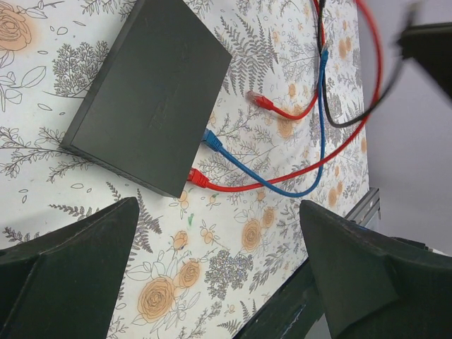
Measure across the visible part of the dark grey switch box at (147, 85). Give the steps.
True size ≈ 10.1 cm
Edge pixels: (103, 64), (209, 115)
Size in pixels = √((209 - 103)² + (115 - 64)²) = 118 px
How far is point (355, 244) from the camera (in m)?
0.088
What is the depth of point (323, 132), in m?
0.501
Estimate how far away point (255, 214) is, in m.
0.365
